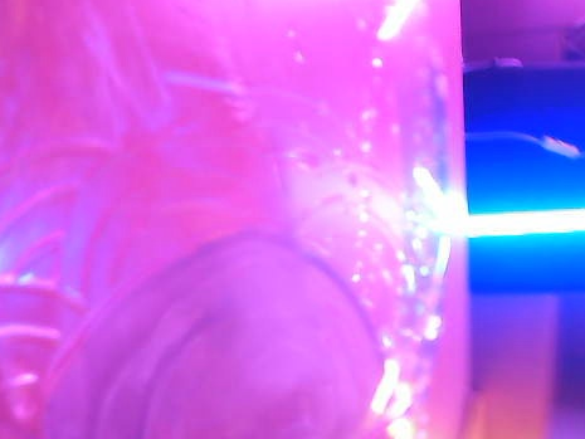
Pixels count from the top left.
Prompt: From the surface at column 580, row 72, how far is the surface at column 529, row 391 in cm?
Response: 76.1

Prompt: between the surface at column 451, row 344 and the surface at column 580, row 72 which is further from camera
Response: surface at column 580, row 72

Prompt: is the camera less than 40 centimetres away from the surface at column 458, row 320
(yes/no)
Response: no

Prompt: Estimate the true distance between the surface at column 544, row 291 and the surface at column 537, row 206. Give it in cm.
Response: 17.9

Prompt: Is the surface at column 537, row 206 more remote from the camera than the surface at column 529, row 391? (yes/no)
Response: no

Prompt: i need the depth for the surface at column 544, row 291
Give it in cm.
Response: 104.9

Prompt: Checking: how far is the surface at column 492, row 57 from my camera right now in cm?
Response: 116.2

